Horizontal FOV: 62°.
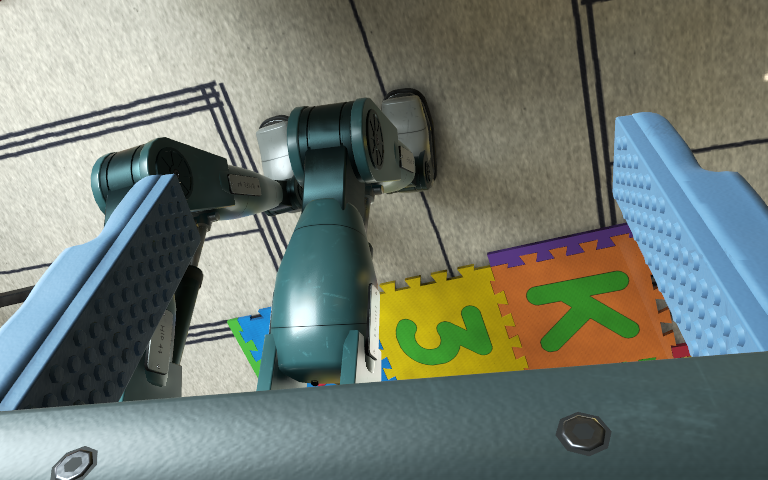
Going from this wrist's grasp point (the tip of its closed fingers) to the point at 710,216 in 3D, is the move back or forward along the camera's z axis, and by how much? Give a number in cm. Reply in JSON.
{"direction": "back", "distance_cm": 5.0}

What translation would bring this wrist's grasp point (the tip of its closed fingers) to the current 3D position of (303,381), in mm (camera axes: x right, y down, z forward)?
(-90, 168, 543)

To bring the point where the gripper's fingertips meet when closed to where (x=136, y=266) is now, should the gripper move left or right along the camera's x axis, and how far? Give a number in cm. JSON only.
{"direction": "left", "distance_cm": 5.3}

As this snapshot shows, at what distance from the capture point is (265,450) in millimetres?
62

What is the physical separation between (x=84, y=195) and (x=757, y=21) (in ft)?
4.54

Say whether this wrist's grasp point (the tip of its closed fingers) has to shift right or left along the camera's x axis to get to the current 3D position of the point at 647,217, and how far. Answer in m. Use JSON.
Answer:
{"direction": "right", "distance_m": 0.048}

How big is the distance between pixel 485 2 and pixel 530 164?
0.31 metres

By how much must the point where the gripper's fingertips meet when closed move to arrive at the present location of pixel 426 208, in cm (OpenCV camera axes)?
(8.6, -5.1, 116.0)

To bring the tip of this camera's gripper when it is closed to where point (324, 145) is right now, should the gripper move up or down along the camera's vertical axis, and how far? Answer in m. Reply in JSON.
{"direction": "up", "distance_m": 0.096}

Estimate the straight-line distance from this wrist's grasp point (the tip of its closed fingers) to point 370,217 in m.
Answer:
1.20

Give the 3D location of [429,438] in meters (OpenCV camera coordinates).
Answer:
(0.004, 0.019, 0.060)

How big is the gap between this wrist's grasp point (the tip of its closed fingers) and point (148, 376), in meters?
0.65

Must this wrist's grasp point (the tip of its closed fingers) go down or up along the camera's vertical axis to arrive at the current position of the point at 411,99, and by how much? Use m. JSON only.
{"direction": "up", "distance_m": 0.243}

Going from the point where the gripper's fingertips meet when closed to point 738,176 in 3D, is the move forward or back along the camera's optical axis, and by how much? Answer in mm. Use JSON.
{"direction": "back", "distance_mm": 41}

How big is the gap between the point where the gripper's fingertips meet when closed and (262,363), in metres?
0.53

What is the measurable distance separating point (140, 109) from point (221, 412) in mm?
1378

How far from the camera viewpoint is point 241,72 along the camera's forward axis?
1240 millimetres

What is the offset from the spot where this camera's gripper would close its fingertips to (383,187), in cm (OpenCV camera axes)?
(-0.3, -6.1, 74.8)

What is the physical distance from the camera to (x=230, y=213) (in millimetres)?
1004

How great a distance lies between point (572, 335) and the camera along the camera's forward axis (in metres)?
1.39
